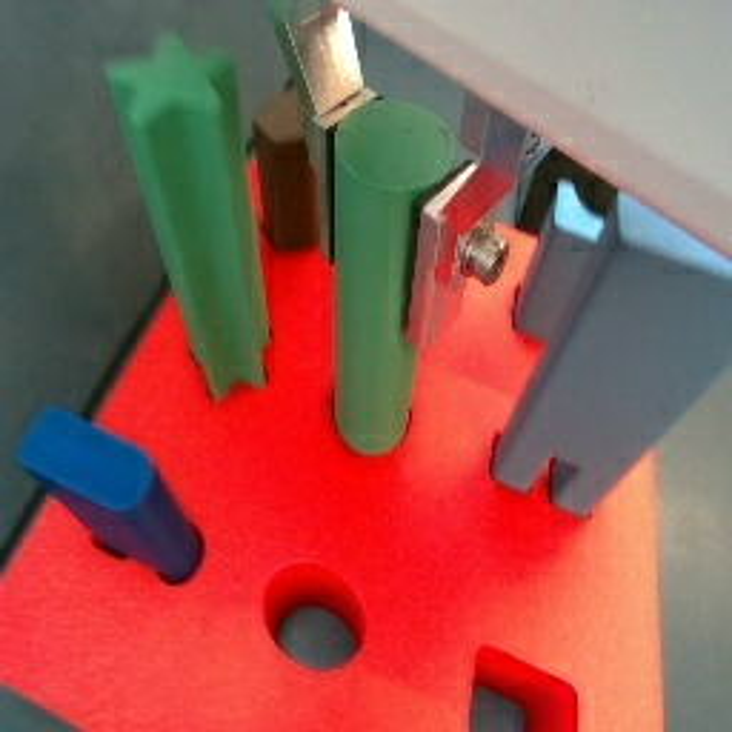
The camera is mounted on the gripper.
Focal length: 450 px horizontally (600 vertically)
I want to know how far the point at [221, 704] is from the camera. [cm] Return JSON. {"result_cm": 14.6}
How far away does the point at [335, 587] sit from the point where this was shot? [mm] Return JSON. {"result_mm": 174}
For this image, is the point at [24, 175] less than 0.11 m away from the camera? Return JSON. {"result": false}
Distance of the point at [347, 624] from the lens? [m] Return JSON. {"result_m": 0.193}
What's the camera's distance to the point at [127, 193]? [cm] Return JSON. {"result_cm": 26.9}
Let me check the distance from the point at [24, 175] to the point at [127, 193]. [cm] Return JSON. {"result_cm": 5.2}
